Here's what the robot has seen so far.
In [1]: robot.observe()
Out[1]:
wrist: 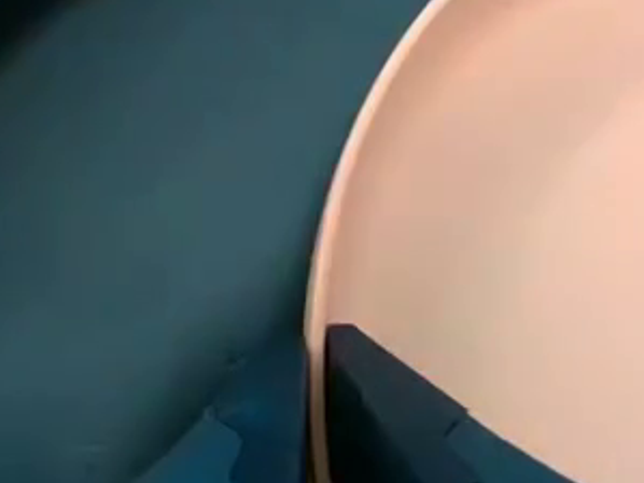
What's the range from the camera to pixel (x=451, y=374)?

Roughly 113mm

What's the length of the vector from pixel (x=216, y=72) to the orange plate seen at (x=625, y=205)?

Roughly 75mm

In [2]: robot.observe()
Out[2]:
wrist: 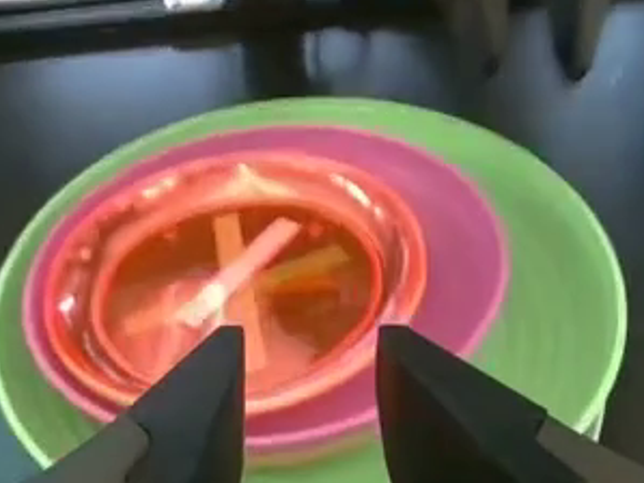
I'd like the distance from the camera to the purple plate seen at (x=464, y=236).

Roughly 281mm

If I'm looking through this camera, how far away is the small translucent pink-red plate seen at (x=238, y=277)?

Roughly 307mm

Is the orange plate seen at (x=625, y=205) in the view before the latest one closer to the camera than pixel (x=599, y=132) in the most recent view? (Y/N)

Y

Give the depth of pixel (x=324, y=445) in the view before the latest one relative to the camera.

Roughly 94mm

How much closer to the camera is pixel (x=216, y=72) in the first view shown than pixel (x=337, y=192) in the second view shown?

192mm

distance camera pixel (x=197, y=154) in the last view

Roughly 338mm

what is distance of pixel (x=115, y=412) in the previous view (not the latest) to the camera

Roughly 111mm

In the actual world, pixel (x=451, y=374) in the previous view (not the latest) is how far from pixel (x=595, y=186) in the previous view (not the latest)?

Roughly 42mm

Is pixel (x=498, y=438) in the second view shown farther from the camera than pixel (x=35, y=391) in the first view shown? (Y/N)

N

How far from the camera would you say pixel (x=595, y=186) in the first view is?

Roughly 125mm

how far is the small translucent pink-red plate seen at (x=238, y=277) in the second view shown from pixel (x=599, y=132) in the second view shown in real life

Roughly 236mm

